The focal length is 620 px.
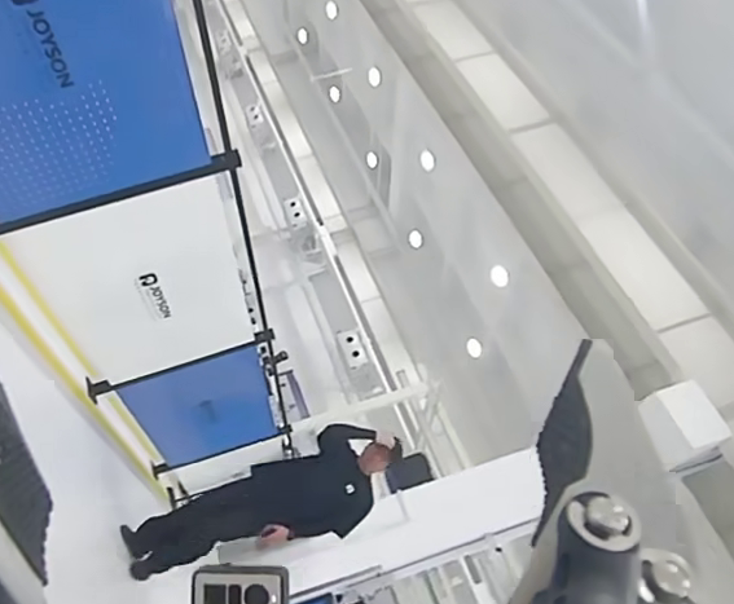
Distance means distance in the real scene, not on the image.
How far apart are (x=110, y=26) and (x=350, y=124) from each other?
274.82 inches

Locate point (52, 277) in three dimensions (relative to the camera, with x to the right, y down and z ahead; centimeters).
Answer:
(-143.9, -11.9, 267.5)

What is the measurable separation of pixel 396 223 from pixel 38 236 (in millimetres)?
6364

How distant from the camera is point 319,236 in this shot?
810.3cm

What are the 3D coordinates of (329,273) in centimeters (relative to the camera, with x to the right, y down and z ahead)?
(-48.4, -37.2, 810.1)

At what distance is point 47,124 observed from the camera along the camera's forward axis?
2108 mm

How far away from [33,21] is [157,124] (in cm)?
57.1

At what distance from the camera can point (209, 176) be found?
8.465 feet

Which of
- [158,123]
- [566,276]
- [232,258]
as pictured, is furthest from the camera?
[566,276]

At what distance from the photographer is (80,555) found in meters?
2.595

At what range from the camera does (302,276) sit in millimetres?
7841

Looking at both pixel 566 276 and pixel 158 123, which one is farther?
pixel 566 276

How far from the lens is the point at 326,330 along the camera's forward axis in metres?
7.747

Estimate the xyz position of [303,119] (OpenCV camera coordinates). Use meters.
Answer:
(-0.870, -2.526, 8.572)

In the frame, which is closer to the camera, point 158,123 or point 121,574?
point 158,123

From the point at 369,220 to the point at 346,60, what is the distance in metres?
2.238

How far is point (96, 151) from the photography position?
2273 millimetres

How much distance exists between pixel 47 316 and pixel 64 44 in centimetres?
144.2

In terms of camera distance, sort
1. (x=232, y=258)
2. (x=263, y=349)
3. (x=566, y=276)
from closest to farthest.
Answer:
(x=232, y=258) → (x=263, y=349) → (x=566, y=276)

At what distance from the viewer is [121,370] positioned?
3.383m

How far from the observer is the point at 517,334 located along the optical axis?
7.422 m

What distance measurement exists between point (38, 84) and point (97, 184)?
0.484 meters
